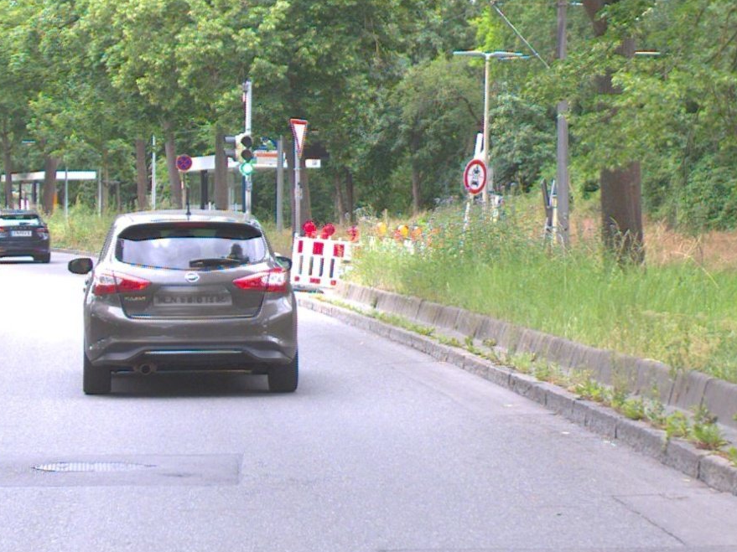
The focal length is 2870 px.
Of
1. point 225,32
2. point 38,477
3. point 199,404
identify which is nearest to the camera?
point 38,477

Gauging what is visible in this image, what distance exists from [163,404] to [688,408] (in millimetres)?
5583

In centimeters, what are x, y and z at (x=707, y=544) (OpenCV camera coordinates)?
(155, 123, 1324)

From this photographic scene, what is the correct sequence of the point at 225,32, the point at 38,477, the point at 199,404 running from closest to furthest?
the point at 38,477, the point at 199,404, the point at 225,32

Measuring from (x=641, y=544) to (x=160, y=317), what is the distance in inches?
381

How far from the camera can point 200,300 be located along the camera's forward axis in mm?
22431

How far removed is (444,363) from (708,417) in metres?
10.1

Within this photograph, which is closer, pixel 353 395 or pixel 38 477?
pixel 38 477

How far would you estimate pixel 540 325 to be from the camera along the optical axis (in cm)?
2639

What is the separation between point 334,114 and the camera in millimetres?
66276

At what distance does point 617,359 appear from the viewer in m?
22.6

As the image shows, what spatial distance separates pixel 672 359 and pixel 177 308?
398cm

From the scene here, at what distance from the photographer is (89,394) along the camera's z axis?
24101mm

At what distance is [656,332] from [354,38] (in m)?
41.2

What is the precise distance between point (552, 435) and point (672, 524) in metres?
5.52

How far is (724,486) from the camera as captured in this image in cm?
1596

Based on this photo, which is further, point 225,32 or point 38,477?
point 225,32

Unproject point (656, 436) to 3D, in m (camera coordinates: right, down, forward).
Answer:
(1.80, 1.00, 18.08)

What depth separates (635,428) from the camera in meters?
18.9

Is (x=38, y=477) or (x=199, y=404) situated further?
(x=199, y=404)

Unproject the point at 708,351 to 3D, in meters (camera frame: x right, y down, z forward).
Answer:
(2.41, 0.53, 20.39)

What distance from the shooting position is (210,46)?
61.9m

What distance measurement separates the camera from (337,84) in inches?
2462
